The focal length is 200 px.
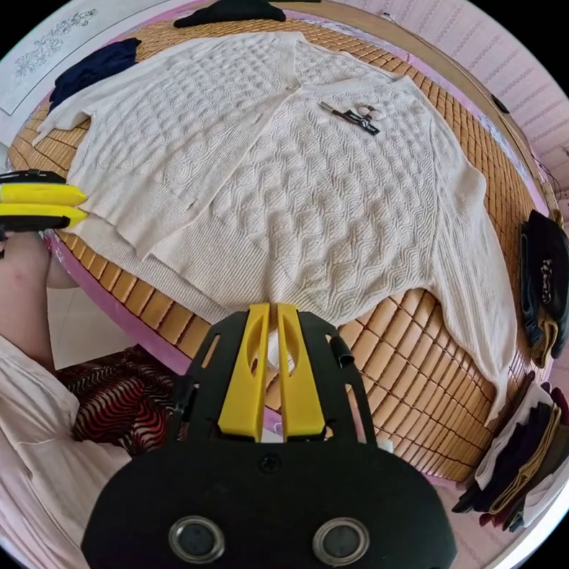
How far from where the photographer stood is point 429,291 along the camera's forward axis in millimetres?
199

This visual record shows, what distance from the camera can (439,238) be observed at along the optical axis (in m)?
0.20

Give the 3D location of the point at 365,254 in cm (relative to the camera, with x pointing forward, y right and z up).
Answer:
(18.5, 7.7, 2.9)

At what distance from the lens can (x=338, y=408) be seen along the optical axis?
6.0cm

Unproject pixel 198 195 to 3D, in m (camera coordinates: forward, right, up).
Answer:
(0.173, -0.080, 0.086)

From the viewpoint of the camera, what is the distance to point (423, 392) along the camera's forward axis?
0.629ft

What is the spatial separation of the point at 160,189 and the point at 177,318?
0.429 ft

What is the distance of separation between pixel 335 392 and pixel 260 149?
21.8 cm

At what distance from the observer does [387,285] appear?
0.18 meters

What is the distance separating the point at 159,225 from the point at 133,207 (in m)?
0.04

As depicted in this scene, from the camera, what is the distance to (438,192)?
0.21 metres

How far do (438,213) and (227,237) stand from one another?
0.24m

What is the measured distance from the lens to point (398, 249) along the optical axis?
18.9 cm

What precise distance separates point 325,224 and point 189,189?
133mm

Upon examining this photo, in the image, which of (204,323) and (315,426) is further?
(204,323)

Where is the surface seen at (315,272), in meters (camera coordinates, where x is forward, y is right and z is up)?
(0.179, 0.027, 0.011)

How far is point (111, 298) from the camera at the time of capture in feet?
0.53

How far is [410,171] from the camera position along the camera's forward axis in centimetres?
20.8

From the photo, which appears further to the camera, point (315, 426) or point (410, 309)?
point (410, 309)

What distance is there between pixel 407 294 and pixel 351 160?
158 mm
